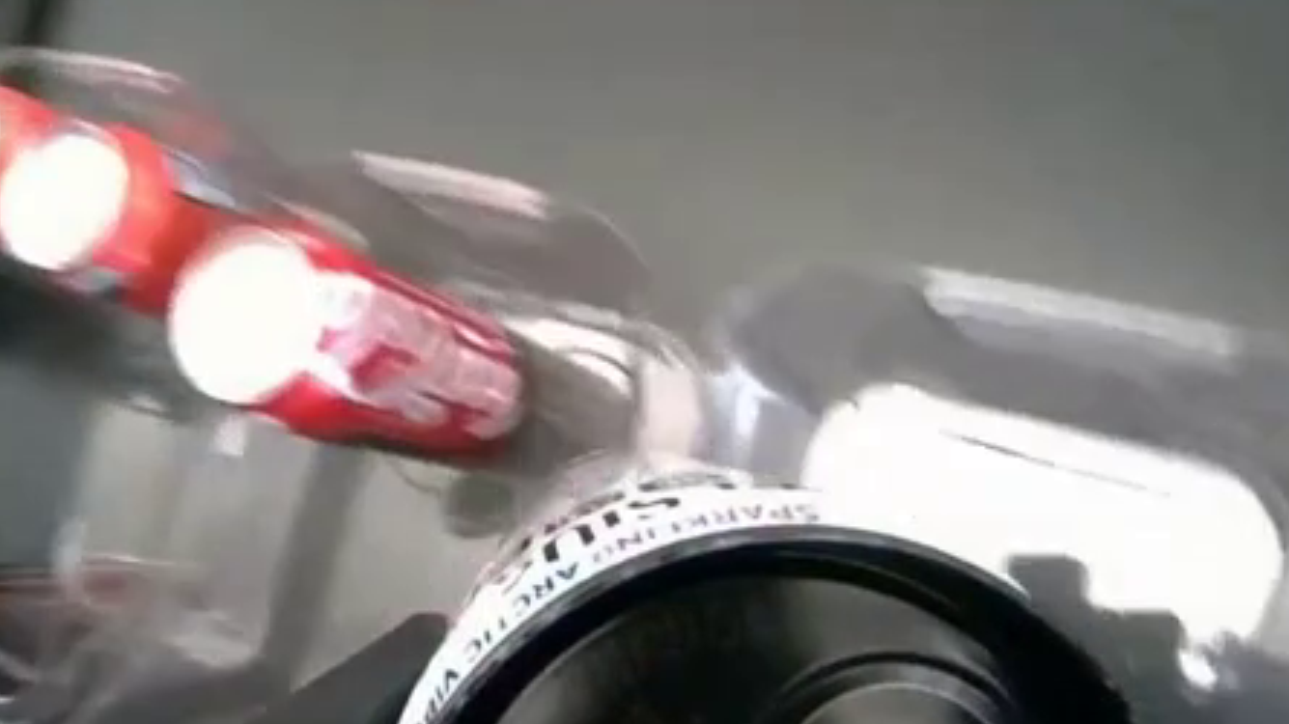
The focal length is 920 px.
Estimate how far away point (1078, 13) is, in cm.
31.3
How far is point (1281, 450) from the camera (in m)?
0.276
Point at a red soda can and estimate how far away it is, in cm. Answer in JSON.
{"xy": [108, 204], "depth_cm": 31.3}
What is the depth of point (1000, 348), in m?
0.312
